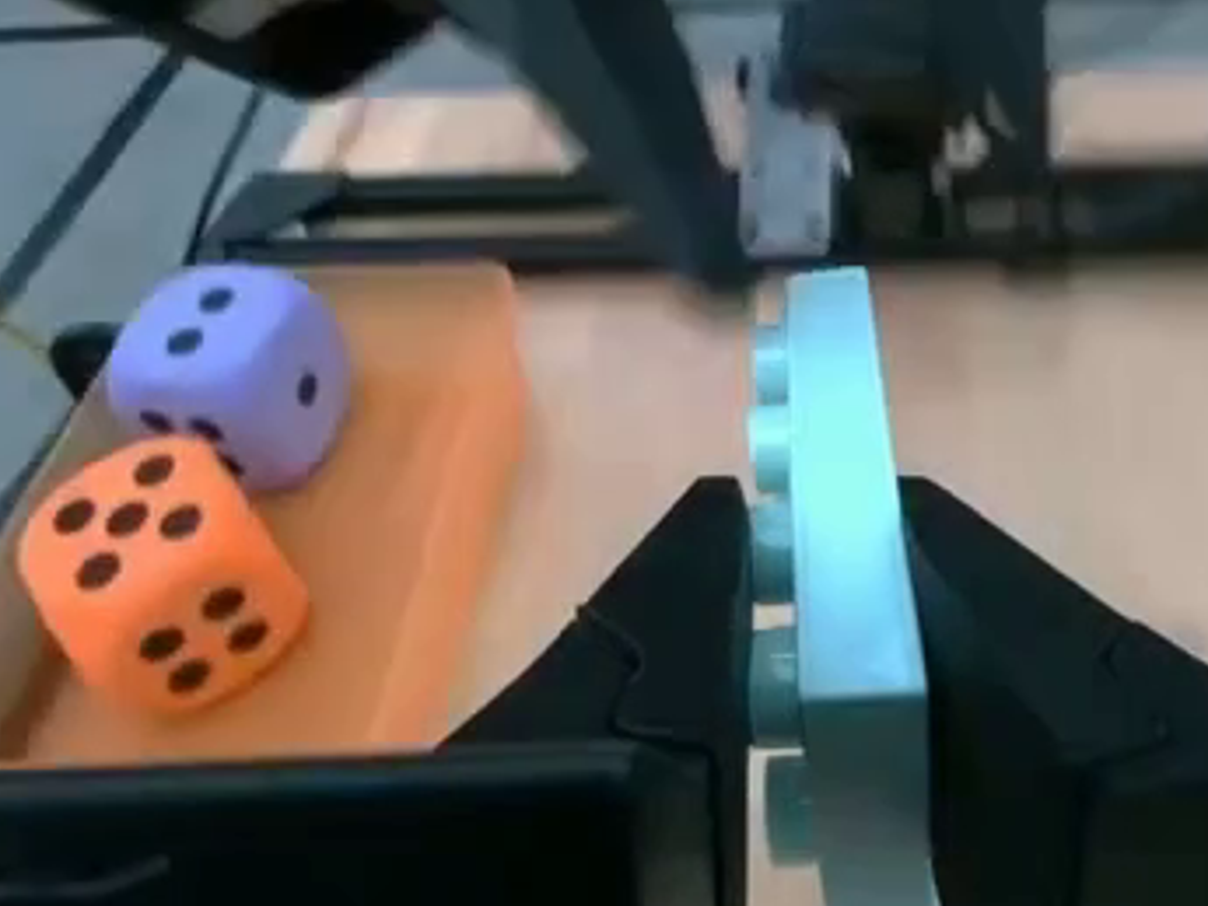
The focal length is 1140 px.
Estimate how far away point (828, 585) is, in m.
0.089
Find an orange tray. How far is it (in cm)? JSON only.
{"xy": [386, 529], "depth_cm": 51.9}
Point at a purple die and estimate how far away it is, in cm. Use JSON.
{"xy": [229, 362], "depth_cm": 49.4}
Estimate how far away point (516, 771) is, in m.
0.036
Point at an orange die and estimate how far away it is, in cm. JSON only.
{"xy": [159, 575], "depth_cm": 41.6}
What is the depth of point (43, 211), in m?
2.186
